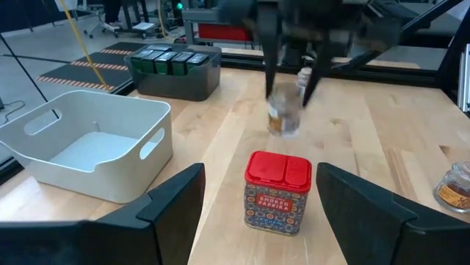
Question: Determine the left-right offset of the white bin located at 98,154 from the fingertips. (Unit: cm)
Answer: left 23 cm

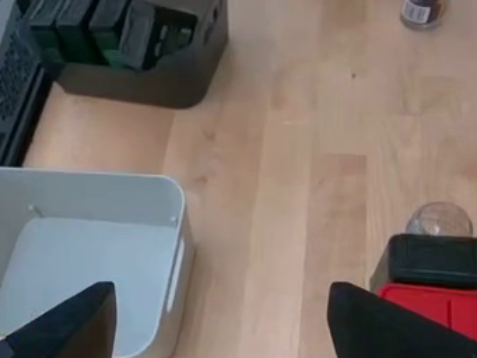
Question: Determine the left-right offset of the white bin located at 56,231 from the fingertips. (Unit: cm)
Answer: left 13 cm

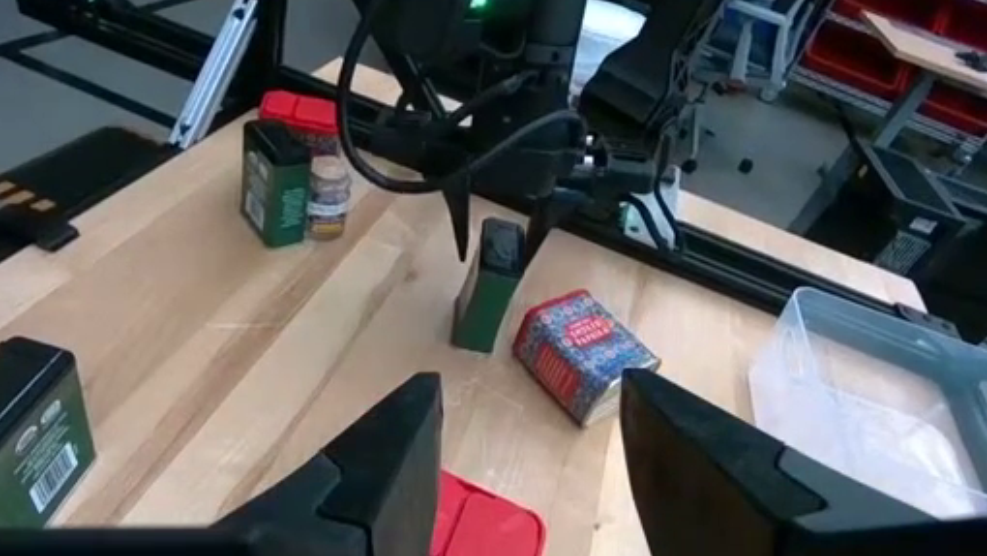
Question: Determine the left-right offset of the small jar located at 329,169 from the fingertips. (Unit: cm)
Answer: left 12 cm

